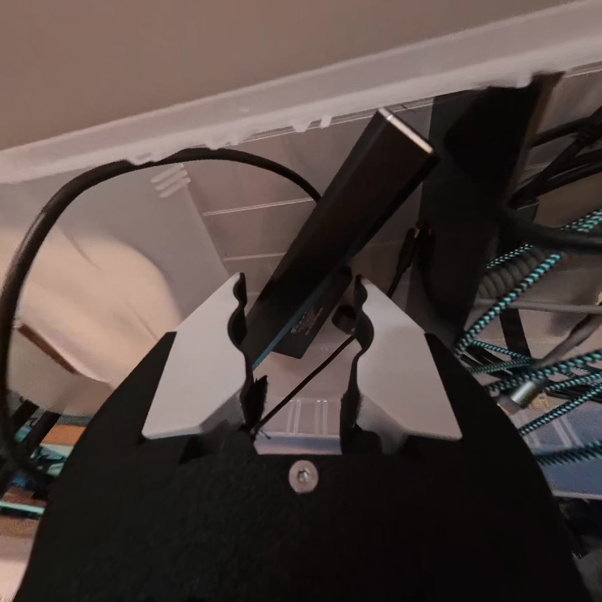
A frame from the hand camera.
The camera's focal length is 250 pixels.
**Give me the depth of the black divider at x=472, y=195.
Options: 80 millimetres | 45 millimetres**
80 millimetres

**Is the spot at pixel x=226, y=106 at a shallower depth than the spot at pixel x=118, y=586?
Options: No | Yes**
No

**Find the depth of the long black USB hub at x=342, y=234.
Options: 401 millimetres | 97 millimetres | 198 millimetres | 813 millimetres**
97 millimetres

**From where the camera sits, does the spot at pixel x=259, y=549 lie nearer than the spot at pixel x=477, y=187?
Options: No | Yes**
Yes

**how far away is the spot at pixel x=101, y=32 from the camera in this shot
Options: 232 millimetres | 109 millimetres**
109 millimetres

**Which is closest to the camera between the spot at pixel x=298, y=450 and the spot at pixel x=60, y=165?
Options: the spot at pixel x=298, y=450 | the spot at pixel x=60, y=165**
the spot at pixel x=60, y=165

**Now find how far the black divider at x=472, y=195 is from the spot at pixel x=298, y=450.
Options: 677 millimetres | 366 millimetres | 197 millimetres | 1255 millimetres**
197 millimetres

